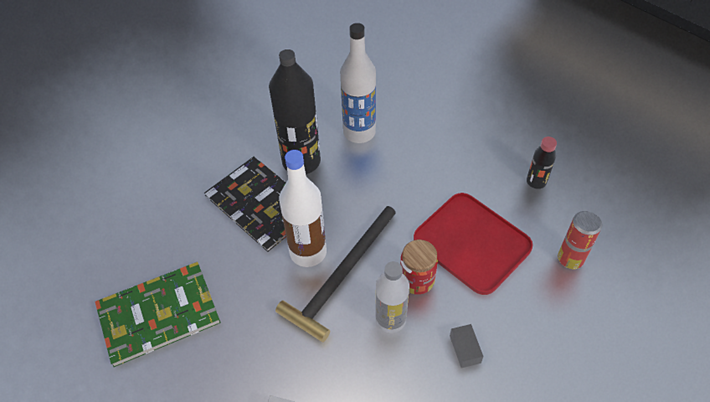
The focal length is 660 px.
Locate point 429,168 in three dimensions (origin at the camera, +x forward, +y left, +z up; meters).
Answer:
(1.478, -0.167, 0.072)

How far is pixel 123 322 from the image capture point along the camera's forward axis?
125.7 cm

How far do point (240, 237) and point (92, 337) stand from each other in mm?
341

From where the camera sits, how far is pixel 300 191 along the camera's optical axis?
1.163 metres

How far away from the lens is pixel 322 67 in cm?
167.7

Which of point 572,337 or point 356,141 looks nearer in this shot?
point 572,337

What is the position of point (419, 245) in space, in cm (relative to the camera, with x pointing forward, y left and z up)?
(124.3, -12.0, -8.4)

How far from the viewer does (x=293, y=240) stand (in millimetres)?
1267

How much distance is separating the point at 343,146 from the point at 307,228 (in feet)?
1.142

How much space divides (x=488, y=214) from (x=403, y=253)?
260 mm

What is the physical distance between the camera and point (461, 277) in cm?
130.1

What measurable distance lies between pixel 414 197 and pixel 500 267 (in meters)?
0.240

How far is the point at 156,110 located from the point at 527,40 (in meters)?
0.954

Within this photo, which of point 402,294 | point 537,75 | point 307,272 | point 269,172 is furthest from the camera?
point 537,75

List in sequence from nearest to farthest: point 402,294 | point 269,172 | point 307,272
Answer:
point 402,294 → point 307,272 → point 269,172

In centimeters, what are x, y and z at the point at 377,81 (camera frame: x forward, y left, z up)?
(164.3, -5.5, 29.5)

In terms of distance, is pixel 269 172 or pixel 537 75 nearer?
pixel 269 172

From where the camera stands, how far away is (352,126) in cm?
148.5

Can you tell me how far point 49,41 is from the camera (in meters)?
1.757

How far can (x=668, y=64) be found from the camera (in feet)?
5.432

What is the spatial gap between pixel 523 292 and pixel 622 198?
0.331 m

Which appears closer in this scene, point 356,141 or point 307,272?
point 307,272

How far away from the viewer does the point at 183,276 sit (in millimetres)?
1312
